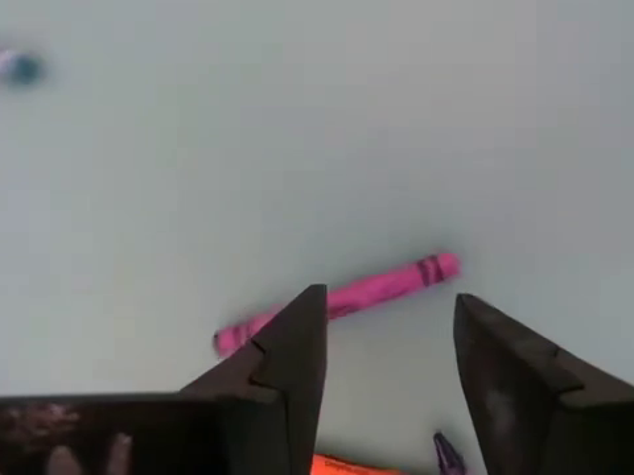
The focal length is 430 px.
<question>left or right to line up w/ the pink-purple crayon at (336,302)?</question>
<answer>left</answer>
